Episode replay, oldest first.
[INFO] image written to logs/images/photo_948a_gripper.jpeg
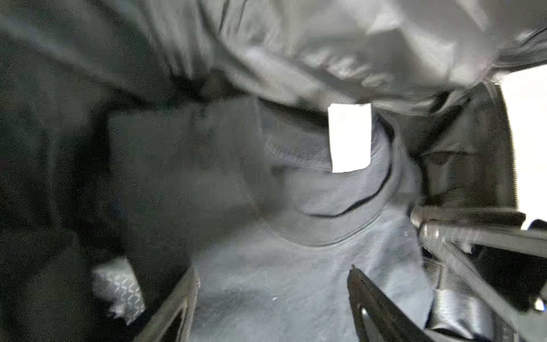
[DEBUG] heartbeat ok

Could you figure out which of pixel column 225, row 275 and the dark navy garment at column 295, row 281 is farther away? dark navy garment at column 295, row 281
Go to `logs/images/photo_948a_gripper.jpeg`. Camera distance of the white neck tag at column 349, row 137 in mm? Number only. 145
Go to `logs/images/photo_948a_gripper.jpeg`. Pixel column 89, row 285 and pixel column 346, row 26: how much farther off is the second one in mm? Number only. 38
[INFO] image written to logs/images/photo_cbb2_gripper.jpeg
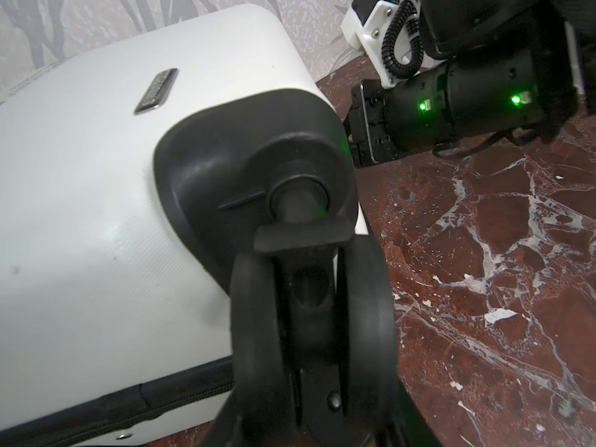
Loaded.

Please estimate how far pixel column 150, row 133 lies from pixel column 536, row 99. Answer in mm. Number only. 205
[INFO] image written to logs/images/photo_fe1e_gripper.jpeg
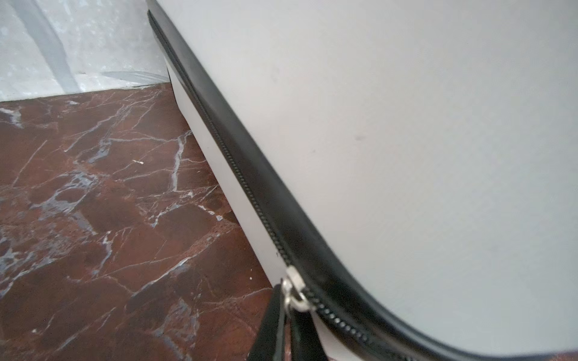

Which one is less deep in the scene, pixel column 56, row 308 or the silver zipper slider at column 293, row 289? silver zipper slider at column 293, row 289
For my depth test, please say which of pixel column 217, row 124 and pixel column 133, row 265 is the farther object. pixel column 133, row 265
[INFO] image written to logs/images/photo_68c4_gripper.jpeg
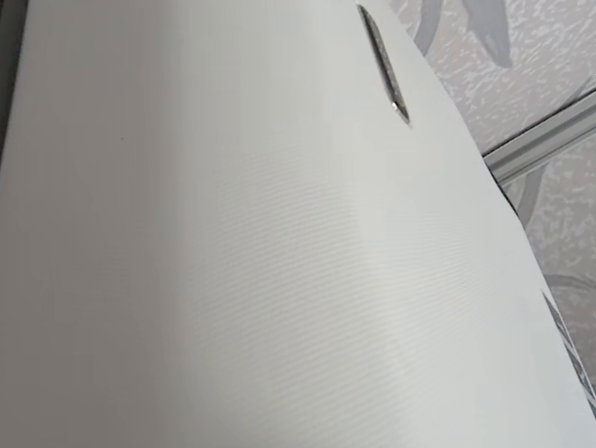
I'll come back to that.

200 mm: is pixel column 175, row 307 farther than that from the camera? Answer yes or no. no
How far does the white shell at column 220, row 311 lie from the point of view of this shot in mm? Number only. 99
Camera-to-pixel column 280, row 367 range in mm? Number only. 96
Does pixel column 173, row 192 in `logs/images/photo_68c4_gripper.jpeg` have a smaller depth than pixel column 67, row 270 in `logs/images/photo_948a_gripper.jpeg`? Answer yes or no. no
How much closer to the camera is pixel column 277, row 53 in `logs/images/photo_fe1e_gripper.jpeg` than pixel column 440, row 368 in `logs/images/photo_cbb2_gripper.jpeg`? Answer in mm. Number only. 149
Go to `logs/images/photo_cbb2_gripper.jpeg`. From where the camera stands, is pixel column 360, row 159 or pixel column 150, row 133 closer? pixel column 150, row 133
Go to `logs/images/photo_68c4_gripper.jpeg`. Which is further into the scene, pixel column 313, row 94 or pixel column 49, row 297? pixel column 313, row 94
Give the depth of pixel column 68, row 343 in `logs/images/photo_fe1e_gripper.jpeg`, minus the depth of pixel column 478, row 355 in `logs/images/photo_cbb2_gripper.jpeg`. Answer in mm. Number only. -82
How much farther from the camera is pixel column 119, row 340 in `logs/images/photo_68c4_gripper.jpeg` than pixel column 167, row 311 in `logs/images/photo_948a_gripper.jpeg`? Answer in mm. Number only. 30
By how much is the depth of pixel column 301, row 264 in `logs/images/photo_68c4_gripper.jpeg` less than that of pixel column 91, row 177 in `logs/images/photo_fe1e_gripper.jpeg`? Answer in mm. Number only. 93
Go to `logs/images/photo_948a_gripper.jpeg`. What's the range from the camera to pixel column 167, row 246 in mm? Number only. 91
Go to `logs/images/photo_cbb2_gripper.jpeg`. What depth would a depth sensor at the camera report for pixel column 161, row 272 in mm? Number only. 109
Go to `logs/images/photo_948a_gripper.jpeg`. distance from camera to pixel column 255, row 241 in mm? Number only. 116
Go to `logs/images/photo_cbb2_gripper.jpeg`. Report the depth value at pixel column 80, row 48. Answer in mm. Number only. 434
